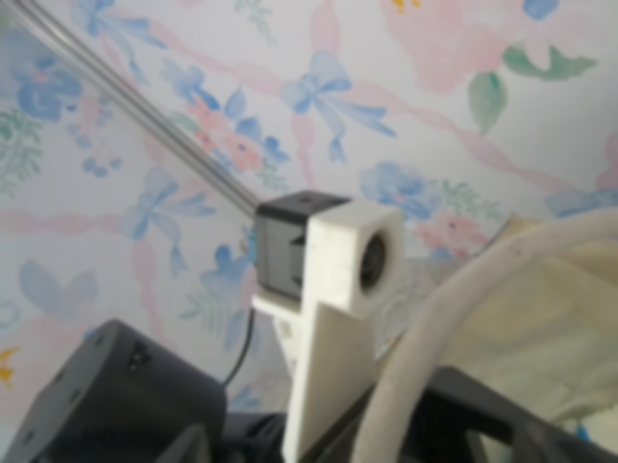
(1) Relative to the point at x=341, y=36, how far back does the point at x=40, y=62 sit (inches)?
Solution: 11.5
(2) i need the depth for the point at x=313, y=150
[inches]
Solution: 28.8
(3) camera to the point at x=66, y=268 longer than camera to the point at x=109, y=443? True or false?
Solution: true
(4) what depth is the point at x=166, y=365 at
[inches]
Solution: 7.5
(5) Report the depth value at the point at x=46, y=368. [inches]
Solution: 30.9
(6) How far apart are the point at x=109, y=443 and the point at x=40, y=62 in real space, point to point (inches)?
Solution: 32.4
